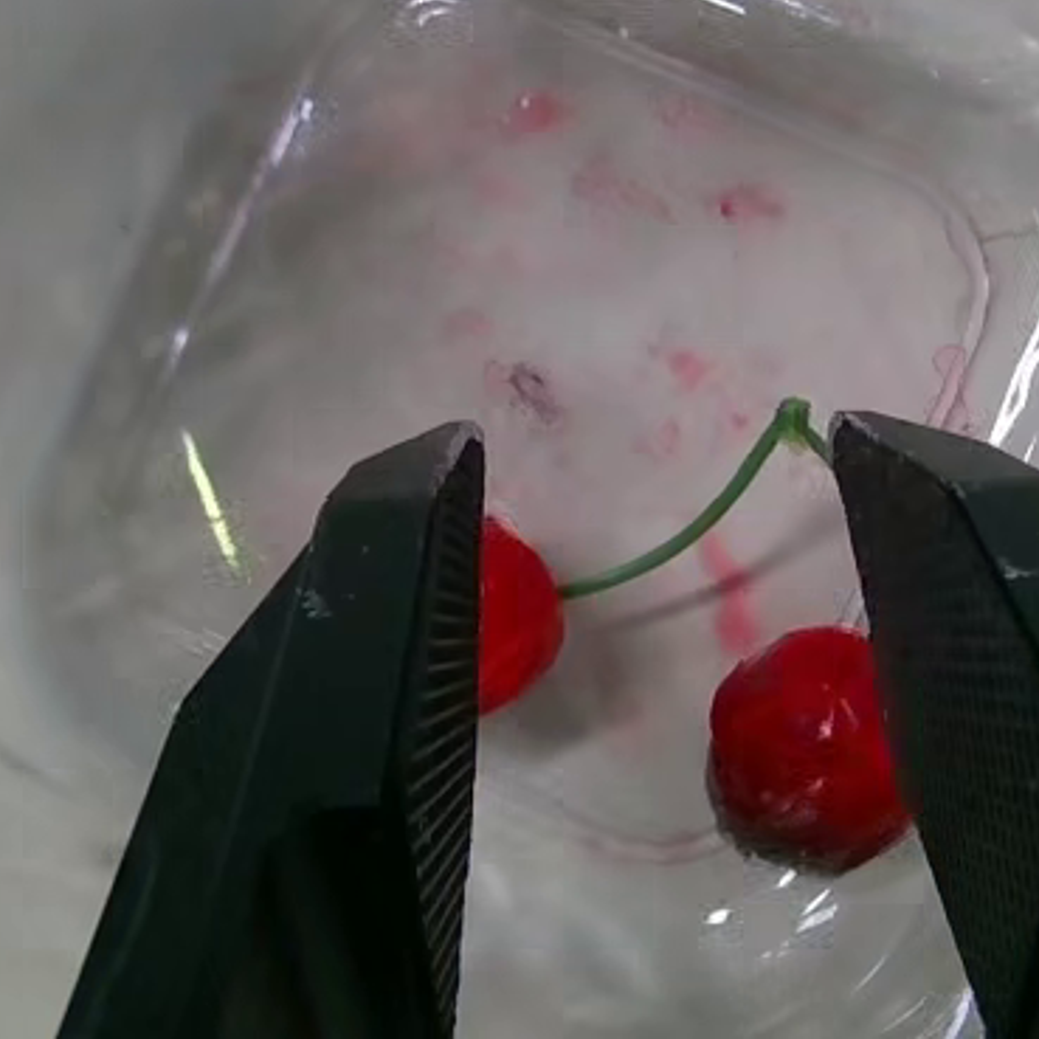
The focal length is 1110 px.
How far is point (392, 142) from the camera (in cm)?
16.0
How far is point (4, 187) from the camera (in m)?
0.162
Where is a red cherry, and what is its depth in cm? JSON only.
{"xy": [798, 758], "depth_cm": 12.3}
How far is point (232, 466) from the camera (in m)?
0.159
